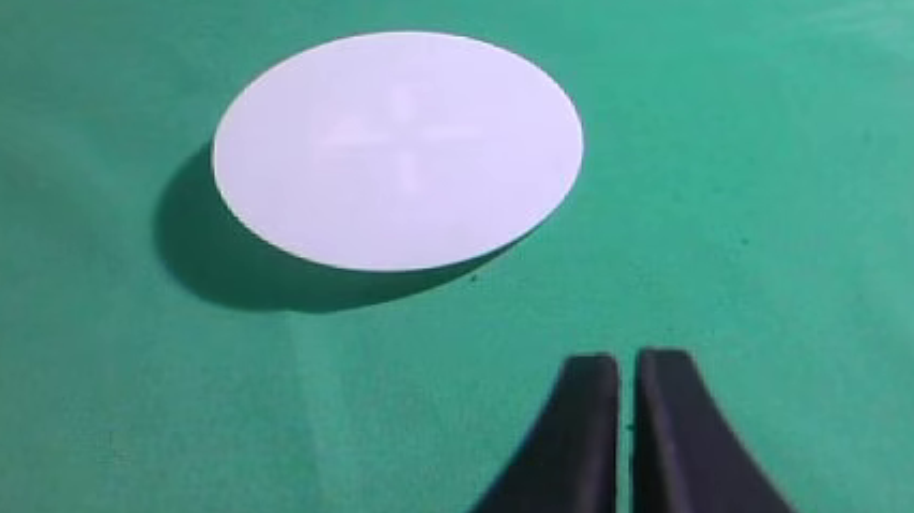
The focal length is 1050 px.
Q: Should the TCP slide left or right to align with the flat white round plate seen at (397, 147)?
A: Left.
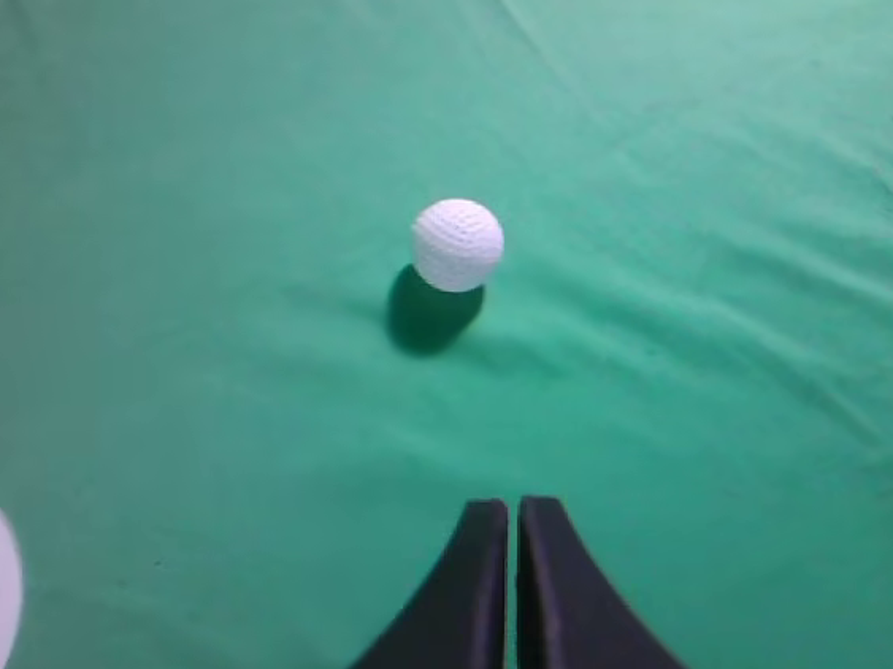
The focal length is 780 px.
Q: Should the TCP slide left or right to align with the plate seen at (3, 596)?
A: Left.
